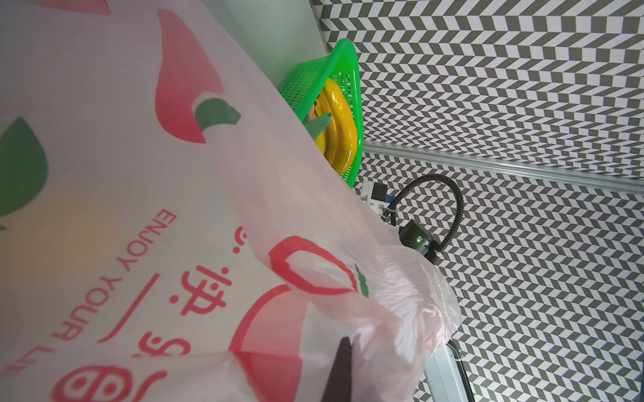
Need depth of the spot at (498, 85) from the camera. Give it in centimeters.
51.6

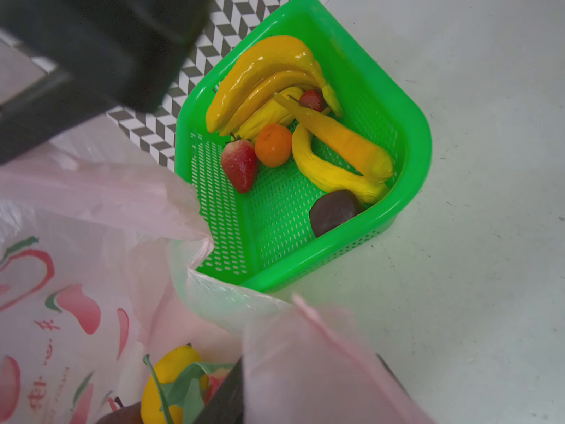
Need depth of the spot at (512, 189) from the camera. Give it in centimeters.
20.1

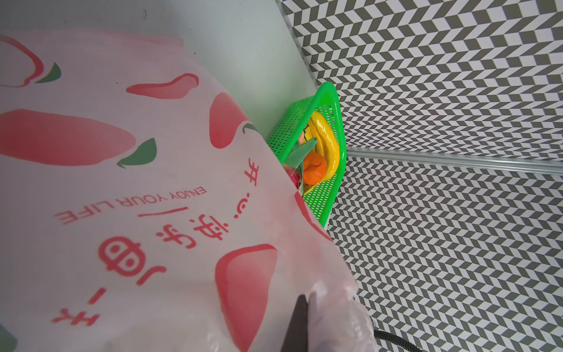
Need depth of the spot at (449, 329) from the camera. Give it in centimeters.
67.8

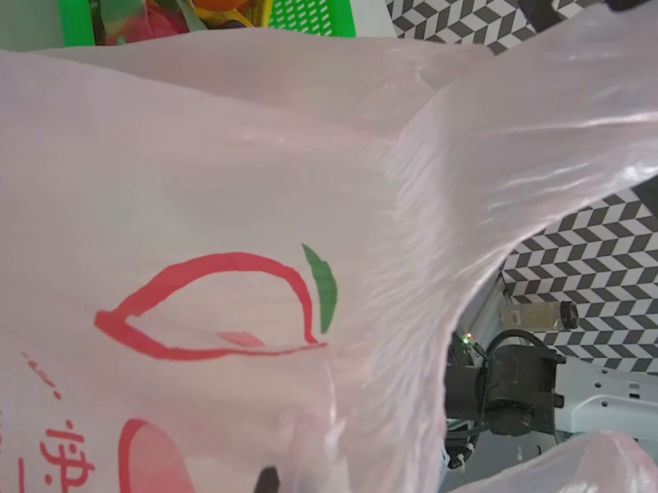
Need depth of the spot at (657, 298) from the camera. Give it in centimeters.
72.4

